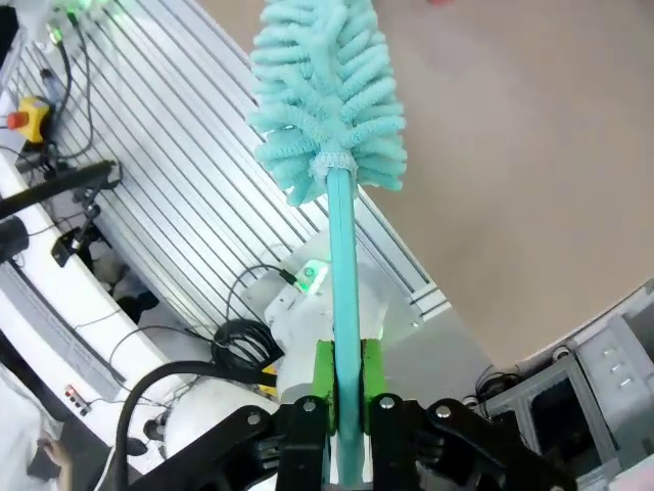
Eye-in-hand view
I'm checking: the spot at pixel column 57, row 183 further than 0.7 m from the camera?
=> Nope.
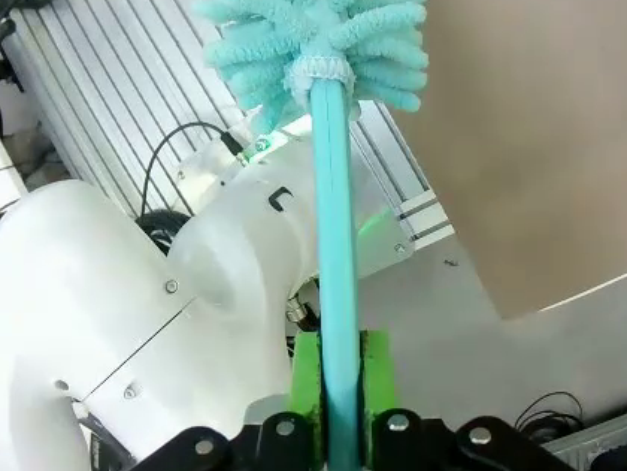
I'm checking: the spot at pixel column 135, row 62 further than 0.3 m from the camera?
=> Yep.
